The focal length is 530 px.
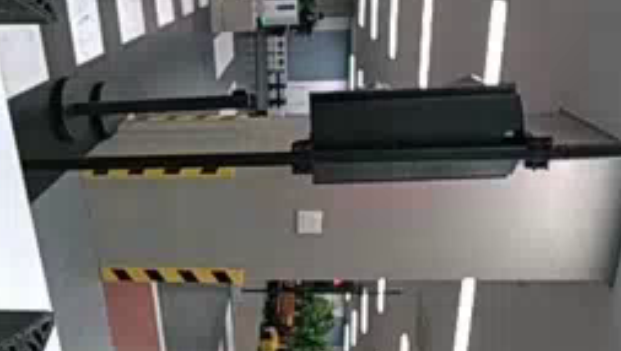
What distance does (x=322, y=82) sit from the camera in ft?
42.51

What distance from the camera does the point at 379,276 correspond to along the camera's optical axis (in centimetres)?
288.4

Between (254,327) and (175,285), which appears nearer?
(175,285)

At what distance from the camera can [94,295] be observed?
2.78m

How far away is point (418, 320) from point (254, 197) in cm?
523.7

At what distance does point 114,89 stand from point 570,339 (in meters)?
3.13

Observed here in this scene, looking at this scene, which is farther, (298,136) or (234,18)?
(234,18)

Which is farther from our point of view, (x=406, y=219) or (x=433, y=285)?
(x=433, y=285)

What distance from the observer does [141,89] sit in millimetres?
3678

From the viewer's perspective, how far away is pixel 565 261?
2855mm

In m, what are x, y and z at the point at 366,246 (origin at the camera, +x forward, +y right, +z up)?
(2.819, 0.282, -0.368)

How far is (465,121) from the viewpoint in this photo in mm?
1866

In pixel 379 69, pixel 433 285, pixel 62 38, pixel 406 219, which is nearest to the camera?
pixel 62 38

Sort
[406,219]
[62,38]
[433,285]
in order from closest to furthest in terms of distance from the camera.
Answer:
[62,38], [406,219], [433,285]

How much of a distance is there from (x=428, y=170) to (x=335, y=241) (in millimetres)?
969

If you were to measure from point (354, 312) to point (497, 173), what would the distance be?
33.245 ft

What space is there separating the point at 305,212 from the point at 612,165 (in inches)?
57.30

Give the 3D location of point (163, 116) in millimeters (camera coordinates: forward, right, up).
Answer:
(3774, -1078, 431)

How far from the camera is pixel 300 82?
508.28 inches

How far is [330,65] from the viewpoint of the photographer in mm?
12871

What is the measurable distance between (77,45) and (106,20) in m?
0.48

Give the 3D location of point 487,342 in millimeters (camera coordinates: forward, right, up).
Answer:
(4784, 1496, -1434)

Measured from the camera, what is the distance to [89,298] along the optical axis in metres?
2.73
